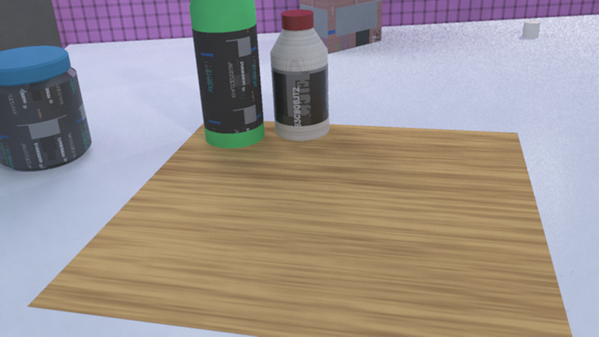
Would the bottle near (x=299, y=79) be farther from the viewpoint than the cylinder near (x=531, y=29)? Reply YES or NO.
NO
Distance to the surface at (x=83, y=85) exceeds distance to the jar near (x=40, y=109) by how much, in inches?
Around 9.8 in
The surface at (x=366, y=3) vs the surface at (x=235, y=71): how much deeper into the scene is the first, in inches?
Around 12.6 in
